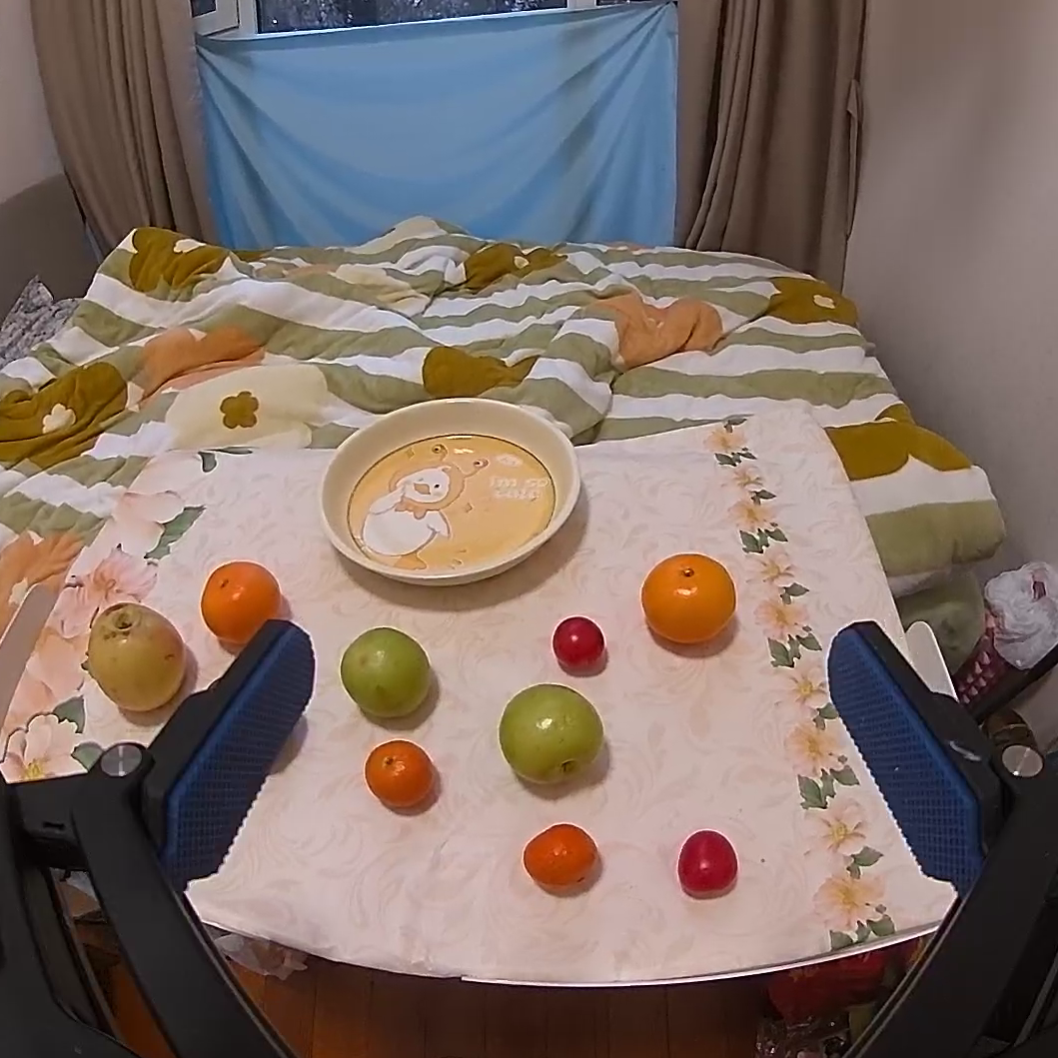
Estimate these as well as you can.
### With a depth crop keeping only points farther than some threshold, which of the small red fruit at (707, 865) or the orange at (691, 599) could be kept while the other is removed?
the orange

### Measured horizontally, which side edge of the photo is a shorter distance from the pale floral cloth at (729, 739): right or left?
right

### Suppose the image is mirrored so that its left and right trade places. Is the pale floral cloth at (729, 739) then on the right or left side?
left

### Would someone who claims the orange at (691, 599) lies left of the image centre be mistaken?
yes

